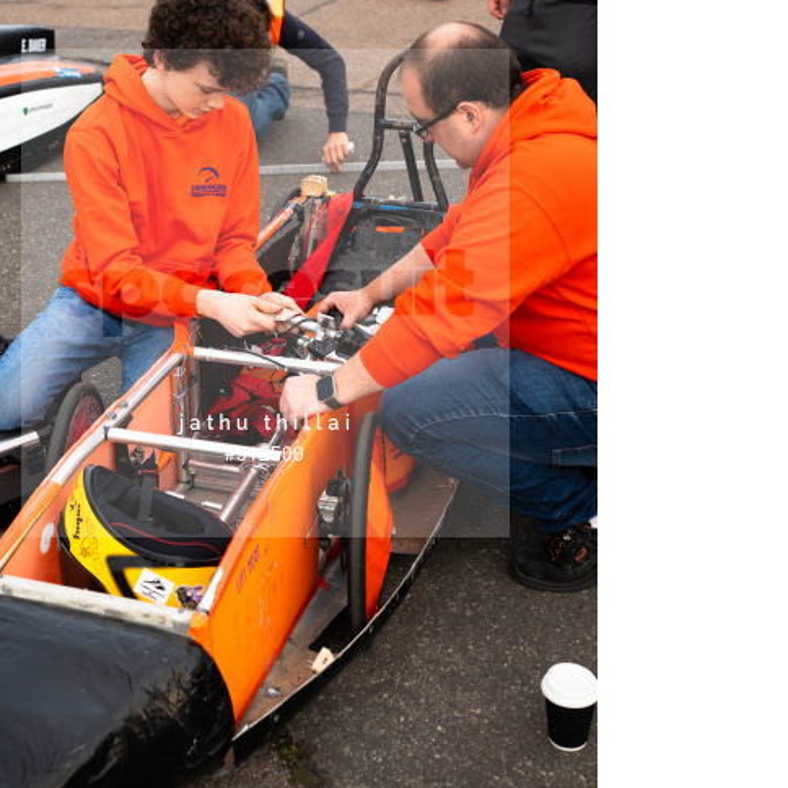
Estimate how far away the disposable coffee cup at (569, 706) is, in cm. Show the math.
Opposite edges: (568, 662), (568, 751)
Actual span ≈ 21.4 cm
Span in pixels = 751 − 662 = 89 px
Focal length ≈ 1150 px
Distance = focal length × actual span ÷ span in pixels = 1150 × 21.4 ÷ 89 = 276.5 cm
